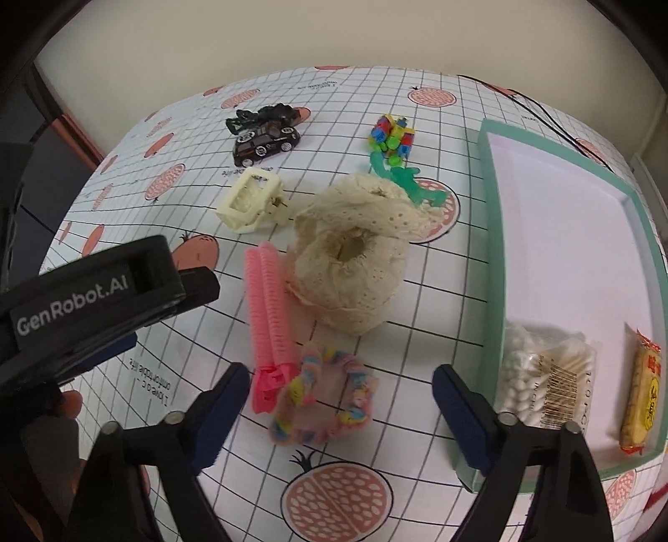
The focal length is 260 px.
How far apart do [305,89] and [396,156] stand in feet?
0.817

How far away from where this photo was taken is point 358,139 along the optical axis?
227 mm

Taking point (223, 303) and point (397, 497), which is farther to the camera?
point (223, 303)

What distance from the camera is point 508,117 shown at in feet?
0.728

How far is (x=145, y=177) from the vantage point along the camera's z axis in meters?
0.298

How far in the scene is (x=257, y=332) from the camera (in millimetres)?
140

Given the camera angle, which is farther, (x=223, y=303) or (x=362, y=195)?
(x=223, y=303)

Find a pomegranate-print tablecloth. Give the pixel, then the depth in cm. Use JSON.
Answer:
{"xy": [375, 492], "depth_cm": 11.6}

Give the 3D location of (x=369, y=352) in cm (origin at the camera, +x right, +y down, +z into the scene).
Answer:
(1.9, 3.5, 15.0)

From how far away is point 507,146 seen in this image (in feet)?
0.623

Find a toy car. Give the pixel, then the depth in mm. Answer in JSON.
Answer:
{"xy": [265, 142], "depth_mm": 220}

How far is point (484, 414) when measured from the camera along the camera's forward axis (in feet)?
0.226

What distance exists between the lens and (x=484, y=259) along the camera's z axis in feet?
0.522

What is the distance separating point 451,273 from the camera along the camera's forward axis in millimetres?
160

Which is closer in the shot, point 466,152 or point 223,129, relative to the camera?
point 466,152

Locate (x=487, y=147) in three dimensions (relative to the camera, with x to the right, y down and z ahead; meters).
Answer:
(0.126, -0.124, 0.165)

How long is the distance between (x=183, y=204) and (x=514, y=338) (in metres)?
0.322

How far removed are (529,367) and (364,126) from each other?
26.8 centimetres

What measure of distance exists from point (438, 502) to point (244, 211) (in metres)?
0.242
